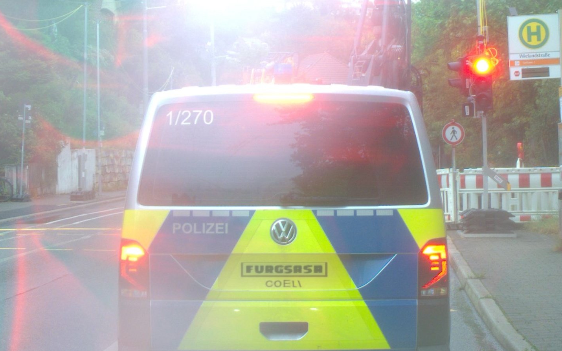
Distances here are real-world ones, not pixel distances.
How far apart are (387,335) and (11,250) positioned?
14651 millimetres

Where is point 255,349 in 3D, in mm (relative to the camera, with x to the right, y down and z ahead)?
(-133, 895, 6966)

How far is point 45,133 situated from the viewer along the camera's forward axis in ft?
142

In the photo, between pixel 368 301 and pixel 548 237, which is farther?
pixel 548 237

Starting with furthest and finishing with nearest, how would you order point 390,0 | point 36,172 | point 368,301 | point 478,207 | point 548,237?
point 390,0 → point 36,172 → point 478,207 → point 548,237 → point 368,301

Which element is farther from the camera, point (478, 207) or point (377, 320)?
point (478, 207)

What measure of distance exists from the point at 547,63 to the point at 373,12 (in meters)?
38.7

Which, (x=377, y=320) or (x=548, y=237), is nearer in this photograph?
(x=377, y=320)

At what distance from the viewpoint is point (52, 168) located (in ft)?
145

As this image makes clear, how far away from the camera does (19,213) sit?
3274cm

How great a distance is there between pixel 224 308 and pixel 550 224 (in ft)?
55.8

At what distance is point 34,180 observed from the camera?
40.6 meters

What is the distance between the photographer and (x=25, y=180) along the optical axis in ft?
134

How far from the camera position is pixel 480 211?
892 inches

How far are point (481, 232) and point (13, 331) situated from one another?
1169cm

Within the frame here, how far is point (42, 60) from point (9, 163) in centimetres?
353

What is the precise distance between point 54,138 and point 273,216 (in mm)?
37336

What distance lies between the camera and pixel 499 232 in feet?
72.5

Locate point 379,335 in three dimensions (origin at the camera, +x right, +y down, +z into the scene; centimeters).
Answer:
(51, 82, 698)

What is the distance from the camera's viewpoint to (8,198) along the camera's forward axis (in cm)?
4020

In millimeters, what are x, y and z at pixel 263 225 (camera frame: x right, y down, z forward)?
(-92, 261, 6979)

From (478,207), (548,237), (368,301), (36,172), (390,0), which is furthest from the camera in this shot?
(390,0)

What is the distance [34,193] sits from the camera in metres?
40.4
